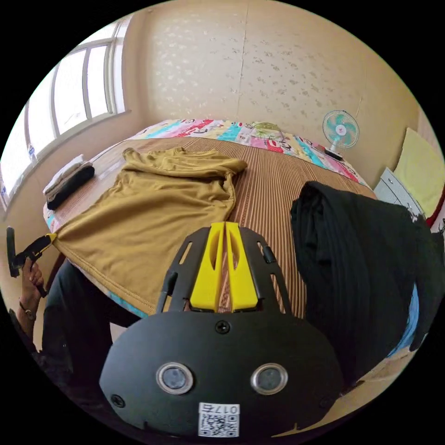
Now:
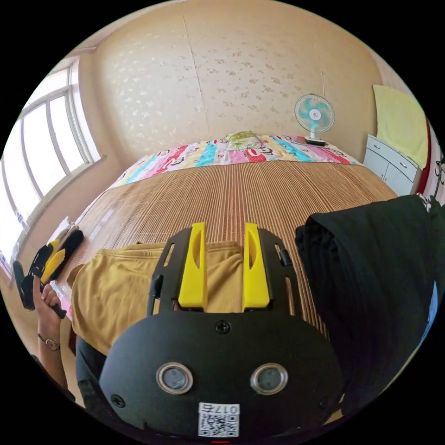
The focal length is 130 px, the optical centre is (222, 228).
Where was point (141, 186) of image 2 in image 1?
[160, 143]
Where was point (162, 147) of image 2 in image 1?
[187, 115]
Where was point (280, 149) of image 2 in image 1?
[298, 149]
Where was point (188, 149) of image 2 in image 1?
[213, 124]
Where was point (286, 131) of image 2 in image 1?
[309, 136]
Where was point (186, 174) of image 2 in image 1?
[207, 143]
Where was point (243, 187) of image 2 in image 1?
[255, 166]
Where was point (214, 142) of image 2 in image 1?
[239, 124]
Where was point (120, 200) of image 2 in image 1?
[136, 151]
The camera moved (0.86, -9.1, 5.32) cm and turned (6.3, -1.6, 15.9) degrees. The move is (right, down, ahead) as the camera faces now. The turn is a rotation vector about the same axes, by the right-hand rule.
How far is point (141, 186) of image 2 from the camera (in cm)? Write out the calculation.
Match in image 1: (160, 143)
Lens distortion: too large to triangulate
Depth by eye ≈ 76.9 cm
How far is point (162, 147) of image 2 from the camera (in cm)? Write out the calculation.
Match in image 1: (187, 115)
Lens distortion: too large to triangulate
Depth by eye ≈ 145.4 cm
